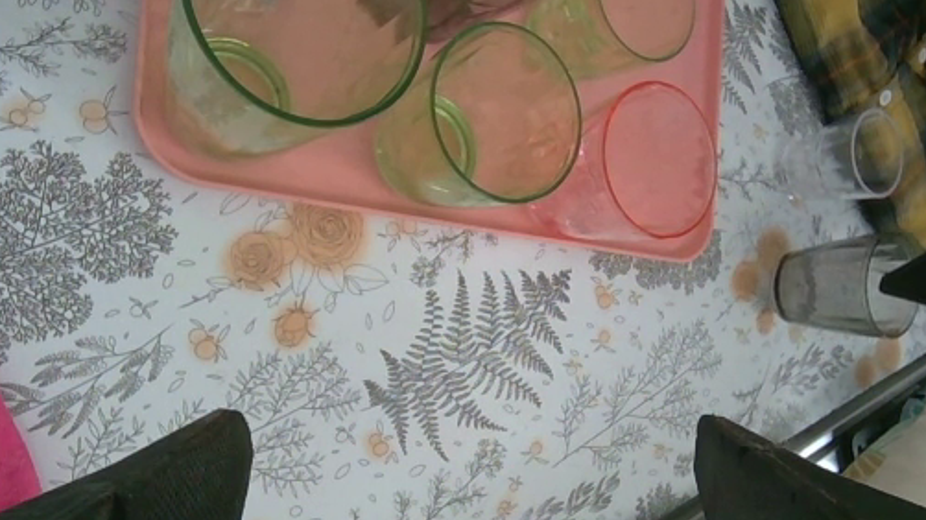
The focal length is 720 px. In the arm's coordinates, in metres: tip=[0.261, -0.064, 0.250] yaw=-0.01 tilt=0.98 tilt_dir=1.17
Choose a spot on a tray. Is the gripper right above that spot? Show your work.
Tray: at (329, 170)
Where the gripper would land: (235, 379)
Gap right in the picture ≈ 0.047 m
Gap up in the picture ≈ 0.109 m
Picture right, in the arm's axes = (cos(yaw), sin(yaw)) = (cos(-0.01), sin(-0.01)) = (1.000, -0.010)
Picture up, in the arm's axes = (-sin(yaw), cos(yaw)) = (0.010, 1.000)
Move = gap right × picture right + gap up × picture up = 0.047 × (1.000, -0.010) + 0.109 × (0.010, 1.000) = (0.048, 0.109) m
Target = tip + move = (0.261, -0.064) + (0.048, 0.109) = (0.309, 0.045) m
Length of the move = √(0.048² + 0.109²) = 0.119 m
Lined up (within 0.02 m)? 0.119 ≥ 0.02, so no
